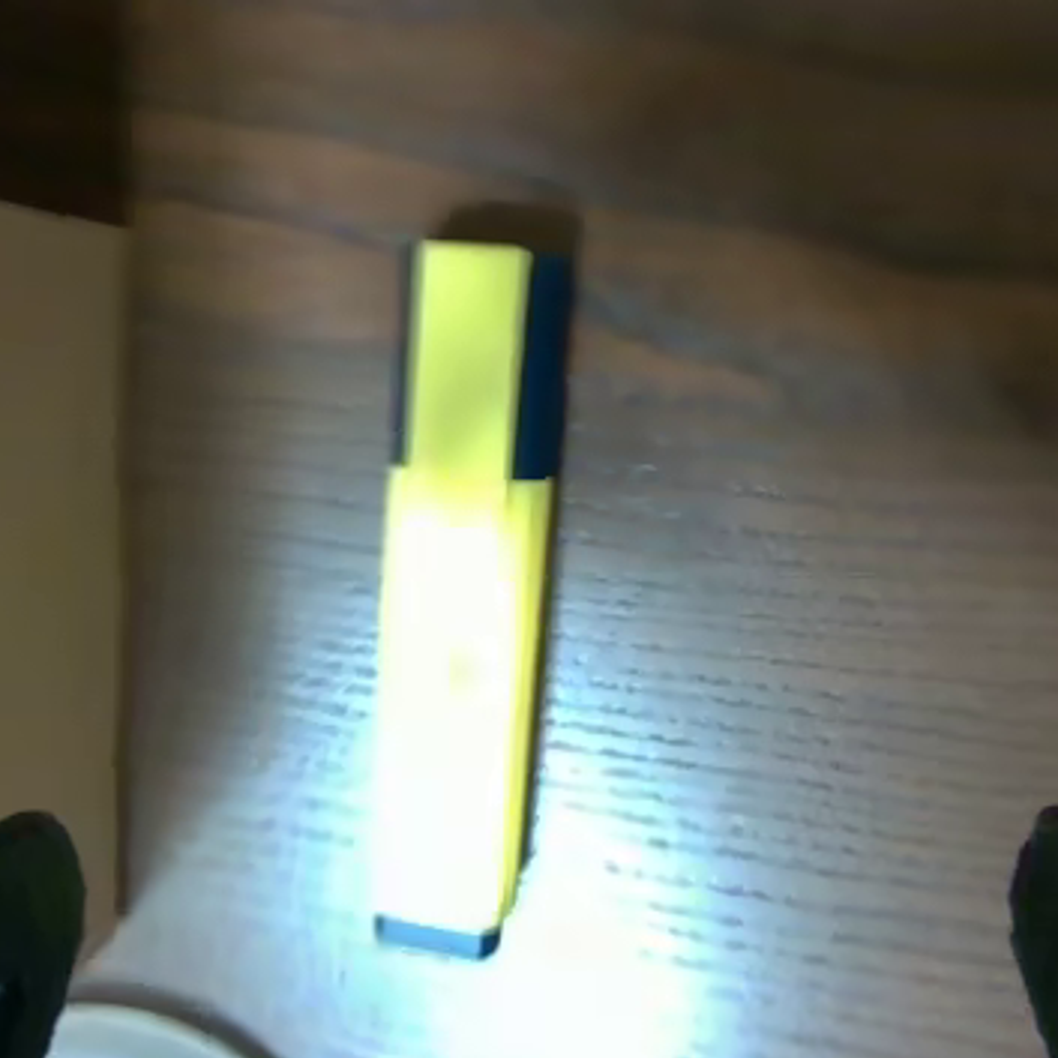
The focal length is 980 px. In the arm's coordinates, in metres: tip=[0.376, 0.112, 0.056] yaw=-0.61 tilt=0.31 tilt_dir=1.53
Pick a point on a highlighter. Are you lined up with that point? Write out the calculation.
Highlighter: pixel (460, 660)
Going straight down, the gripper lands at: (608, 682)
Error right in the image ≈ -0.021 m
Error up in the image ≈ 0.006 m
Image right, in the arm's axes = (cos(yaw), sin(yaw)) = (cos(-0.61), sin(-0.61)) = (0.820, -0.573)
Image up, in the arm's axes = (-sin(yaw), cos(yaw)) = (0.573, 0.820)
Move = error right × image right + error up × image up = -0.021 × (0.820, -0.573) + 0.006 × (0.573, 0.820) = (-0.014, 0.017) m
Target = tip + move = (0.376, 0.112) + (-0.014, 0.017) = (0.362, 0.129) m
Length of the move = √((-0.014)² + 0.017²) = 0.022 m
Lined up (within 0.02 m)? 0.022 ≥ 0.02, so no
